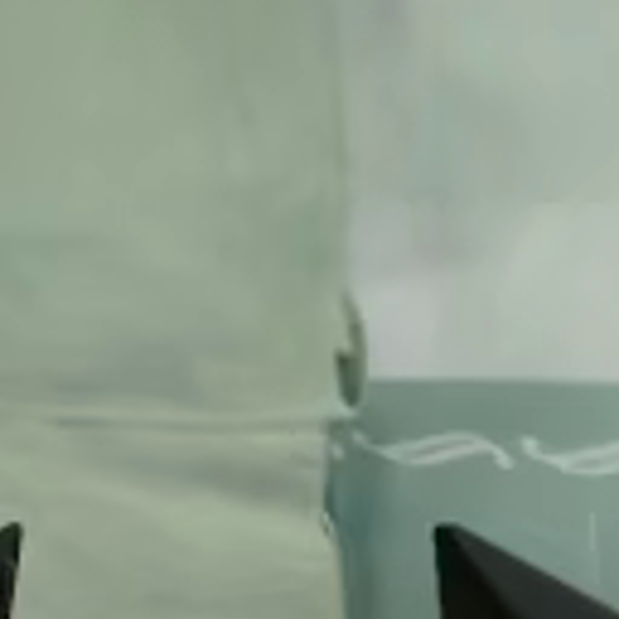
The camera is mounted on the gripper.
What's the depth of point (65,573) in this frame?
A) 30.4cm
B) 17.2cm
A)
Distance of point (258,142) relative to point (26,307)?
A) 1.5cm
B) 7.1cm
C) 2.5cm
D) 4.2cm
B)
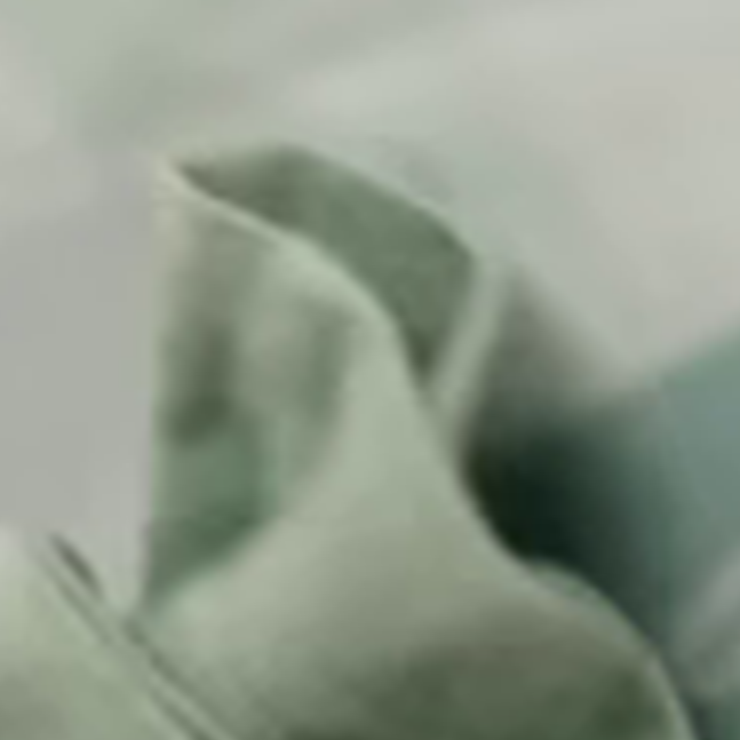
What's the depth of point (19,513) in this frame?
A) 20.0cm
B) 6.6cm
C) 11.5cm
A)
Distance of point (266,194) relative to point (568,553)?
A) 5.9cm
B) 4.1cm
B)
